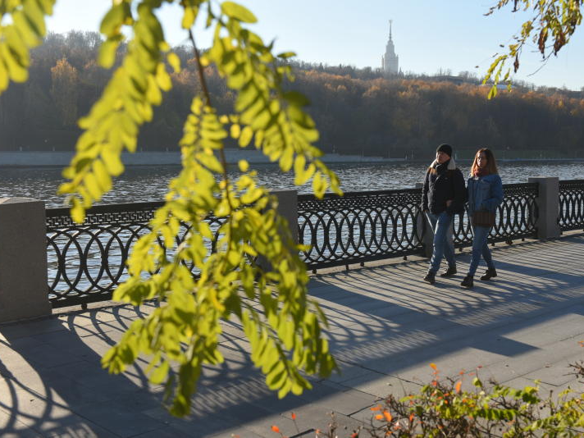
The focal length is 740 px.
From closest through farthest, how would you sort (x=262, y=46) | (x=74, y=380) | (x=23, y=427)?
(x=262, y=46)
(x=23, y=427)
(x=74, y=380)

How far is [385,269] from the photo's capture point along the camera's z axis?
1000cm

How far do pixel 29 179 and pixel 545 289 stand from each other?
57.3 metres

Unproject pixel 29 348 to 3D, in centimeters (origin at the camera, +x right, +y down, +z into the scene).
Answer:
(-217, 107, 612)

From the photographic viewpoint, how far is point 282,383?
75.5 inches

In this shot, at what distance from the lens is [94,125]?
49.2 inches

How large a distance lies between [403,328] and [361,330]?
40cm

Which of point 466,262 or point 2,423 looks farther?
point 466,262

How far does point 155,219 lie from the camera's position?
193 centimetres

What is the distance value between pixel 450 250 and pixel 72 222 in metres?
4.56

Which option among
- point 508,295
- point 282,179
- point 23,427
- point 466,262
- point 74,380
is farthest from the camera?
point 282,179

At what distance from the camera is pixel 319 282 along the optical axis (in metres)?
9.04

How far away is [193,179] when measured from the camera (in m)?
1.70

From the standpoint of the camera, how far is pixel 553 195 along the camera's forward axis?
13.0m

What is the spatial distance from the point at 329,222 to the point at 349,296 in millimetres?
2138

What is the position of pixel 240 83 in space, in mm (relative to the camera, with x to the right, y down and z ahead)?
(-101, -269, 1457)

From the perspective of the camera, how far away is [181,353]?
1.74m

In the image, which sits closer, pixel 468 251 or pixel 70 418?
pixel 70 418

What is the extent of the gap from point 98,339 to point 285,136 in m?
5.39

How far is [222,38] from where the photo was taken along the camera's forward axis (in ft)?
5.01

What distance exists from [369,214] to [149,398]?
6.49m

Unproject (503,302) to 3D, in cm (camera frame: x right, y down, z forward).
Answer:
(226, 89, 784)

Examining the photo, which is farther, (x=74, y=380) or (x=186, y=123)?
(x=74, y=380)
